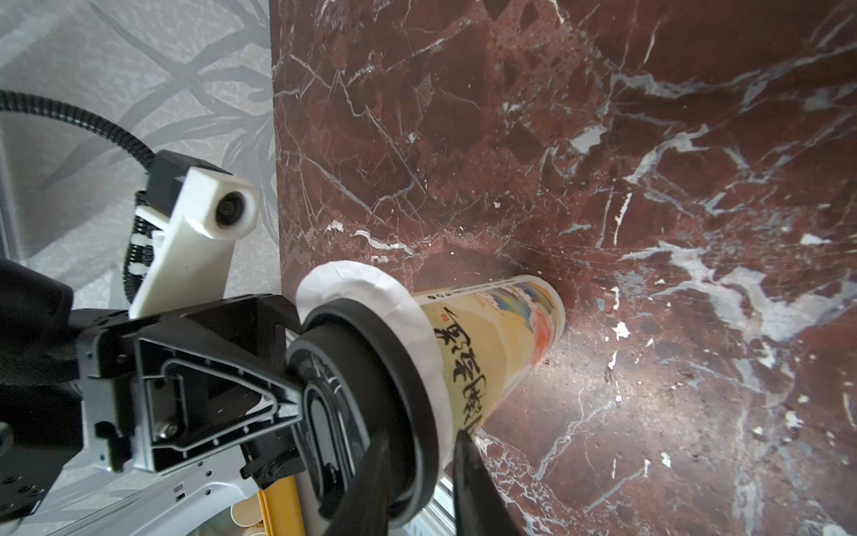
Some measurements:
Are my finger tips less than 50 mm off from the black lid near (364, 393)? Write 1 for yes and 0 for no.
1
